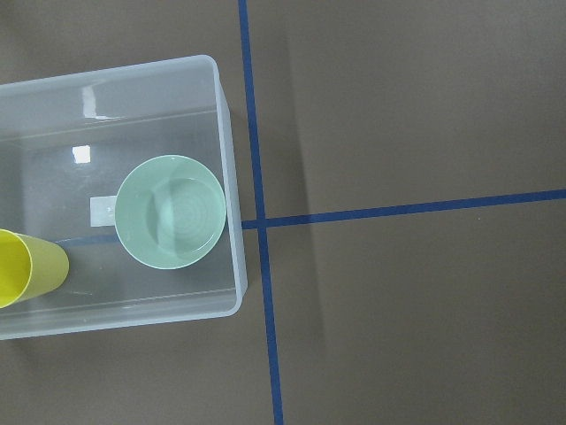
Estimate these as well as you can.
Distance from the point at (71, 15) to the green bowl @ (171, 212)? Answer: about 28.2 centimeters
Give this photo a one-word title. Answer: Tableware
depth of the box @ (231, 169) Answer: about 42.4 centimeters
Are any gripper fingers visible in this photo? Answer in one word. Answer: No
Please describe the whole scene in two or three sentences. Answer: A clear plastic bin sits on the left side of a plain grey-brown surface marked with crossing blue lines. Inside the bin are a pale green bowl and a yellow cup lying on its side. The right side of the surface is empty apart from the blue line.
